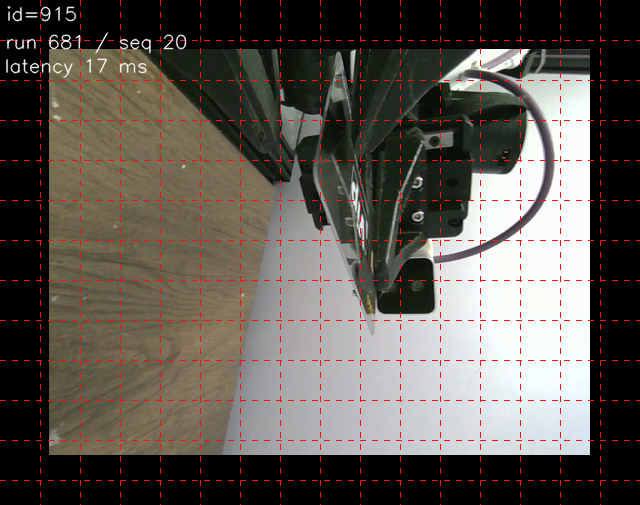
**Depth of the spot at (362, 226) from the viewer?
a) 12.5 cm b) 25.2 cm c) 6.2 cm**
a) 12.5 cm

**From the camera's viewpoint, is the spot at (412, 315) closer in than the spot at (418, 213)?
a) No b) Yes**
a) No

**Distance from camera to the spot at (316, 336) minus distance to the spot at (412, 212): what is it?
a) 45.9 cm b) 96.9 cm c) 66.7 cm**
a) 45.9 cm

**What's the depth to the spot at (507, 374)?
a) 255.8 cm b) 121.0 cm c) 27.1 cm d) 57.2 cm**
d) 57.2 cm

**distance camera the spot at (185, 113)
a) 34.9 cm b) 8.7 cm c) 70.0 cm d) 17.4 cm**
a) 34.9 cm

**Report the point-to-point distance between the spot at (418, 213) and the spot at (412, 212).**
0.3 cm

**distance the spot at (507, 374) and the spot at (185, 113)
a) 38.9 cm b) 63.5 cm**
b) 63.5 cm

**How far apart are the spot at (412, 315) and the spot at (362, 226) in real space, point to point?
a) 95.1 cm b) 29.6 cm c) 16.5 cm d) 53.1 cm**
d) 53.1 cm

